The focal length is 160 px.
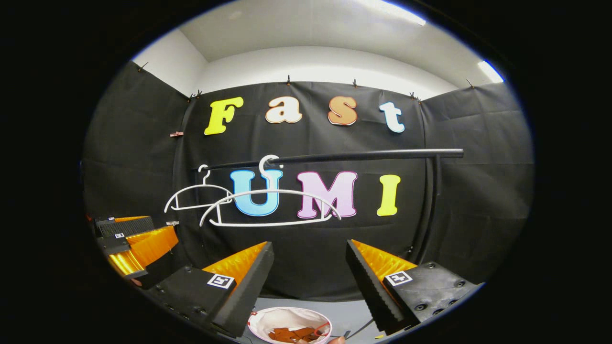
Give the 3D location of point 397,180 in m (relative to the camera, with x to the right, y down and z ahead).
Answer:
(0.589, 0.037, 0.881)

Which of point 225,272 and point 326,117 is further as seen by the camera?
point 326,117

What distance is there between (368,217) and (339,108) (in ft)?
2.742

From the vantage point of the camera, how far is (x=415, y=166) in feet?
2.953

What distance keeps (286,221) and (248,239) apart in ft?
1.053

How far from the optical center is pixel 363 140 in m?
0.911

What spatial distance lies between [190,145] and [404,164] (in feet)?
4.967

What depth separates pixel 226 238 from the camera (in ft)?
2.765

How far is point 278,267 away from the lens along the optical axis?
2.724 feet

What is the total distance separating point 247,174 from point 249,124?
0.367 m

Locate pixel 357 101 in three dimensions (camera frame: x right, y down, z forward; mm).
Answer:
(357, -606, 932)

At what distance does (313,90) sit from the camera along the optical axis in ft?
3.060

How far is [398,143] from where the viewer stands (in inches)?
35.82

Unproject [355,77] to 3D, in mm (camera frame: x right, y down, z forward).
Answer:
(440, -1022, 1060)

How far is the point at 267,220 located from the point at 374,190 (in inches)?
26.67

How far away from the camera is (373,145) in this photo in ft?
2.981

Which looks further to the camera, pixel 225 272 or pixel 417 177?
pixel 417 177

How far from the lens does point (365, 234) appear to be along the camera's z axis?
0.860 meters

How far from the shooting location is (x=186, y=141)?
0.826 meters

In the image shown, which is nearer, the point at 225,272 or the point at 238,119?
the point at 225,272

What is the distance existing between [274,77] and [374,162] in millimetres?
1133
